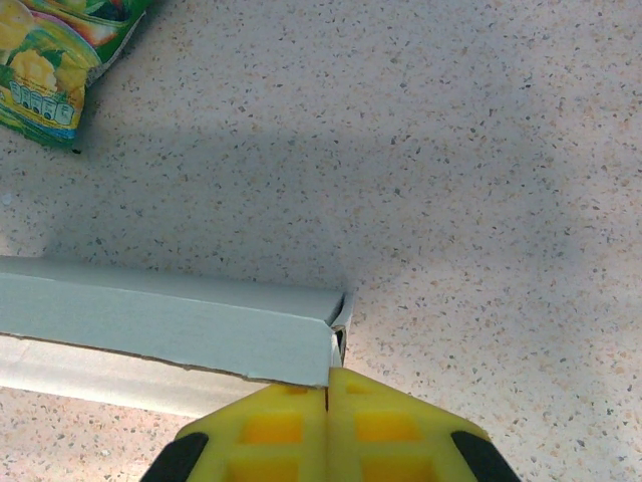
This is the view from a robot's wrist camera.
Only counting the approach direction, the green packet at [58, 44] is forward of the fingertip plane by 182 millimetres.
In the gripper's frame, the box at [222, 328] sits relative to its pointing line, up or down, at 10 millimetres up.
The horizontal and vertical correction to target the green packet at [58, 44] is 154 millimetres to the left and 77 millimetres up.
For the fingers to line up with the box at [222, 328], the hand should shift 26 millimetres to the left.
Looking down the gripper's axis, the fingertips are behind the box at [222, 328] by 10 millimetres.
